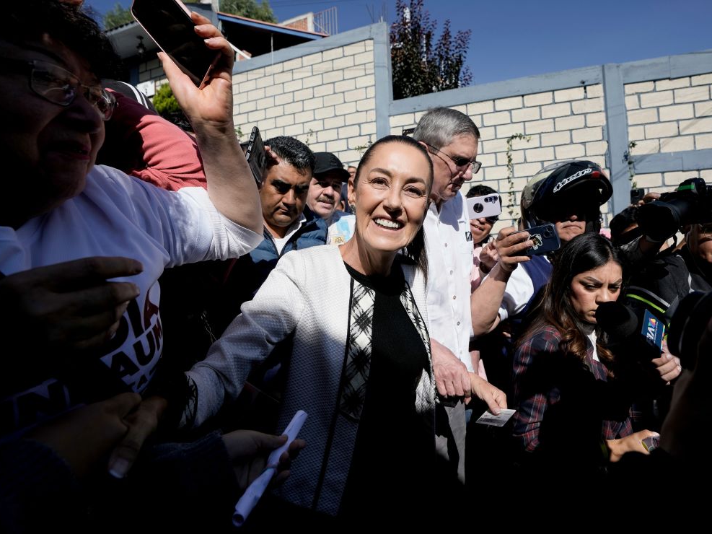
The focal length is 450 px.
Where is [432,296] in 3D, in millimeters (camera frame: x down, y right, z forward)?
(159, 407, 2391)

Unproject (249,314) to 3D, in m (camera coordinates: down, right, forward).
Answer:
(0.16, -0.36, 1.53)

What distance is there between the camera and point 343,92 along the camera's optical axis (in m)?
8.39

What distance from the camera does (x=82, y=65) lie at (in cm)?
103

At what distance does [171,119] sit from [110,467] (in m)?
2.19

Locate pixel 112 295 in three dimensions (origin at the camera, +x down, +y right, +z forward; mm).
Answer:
(45, -386, 731)

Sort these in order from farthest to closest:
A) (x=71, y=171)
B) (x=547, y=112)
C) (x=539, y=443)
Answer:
(x=547, y=112), (x=539, y=443), (x=71, y=171)

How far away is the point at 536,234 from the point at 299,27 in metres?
25.4

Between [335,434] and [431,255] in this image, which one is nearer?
[335,434]

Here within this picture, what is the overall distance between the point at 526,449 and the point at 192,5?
1590cm

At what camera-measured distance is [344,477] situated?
152 cm

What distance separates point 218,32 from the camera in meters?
1.25

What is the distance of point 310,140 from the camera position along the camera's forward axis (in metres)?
8.74

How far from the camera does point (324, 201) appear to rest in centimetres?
406

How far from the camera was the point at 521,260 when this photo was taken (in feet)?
7.49

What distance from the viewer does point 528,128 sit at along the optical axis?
6.95 metres

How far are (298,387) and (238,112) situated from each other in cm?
919

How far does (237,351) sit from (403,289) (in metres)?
0.82

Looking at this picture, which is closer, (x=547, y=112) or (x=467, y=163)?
(x=467, y=163)

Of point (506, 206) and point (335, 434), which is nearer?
point (335, 434)

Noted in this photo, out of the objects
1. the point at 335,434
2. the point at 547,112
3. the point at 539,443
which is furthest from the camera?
the point at 547,112

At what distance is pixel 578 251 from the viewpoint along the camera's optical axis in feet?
8.73

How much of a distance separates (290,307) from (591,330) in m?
1.85
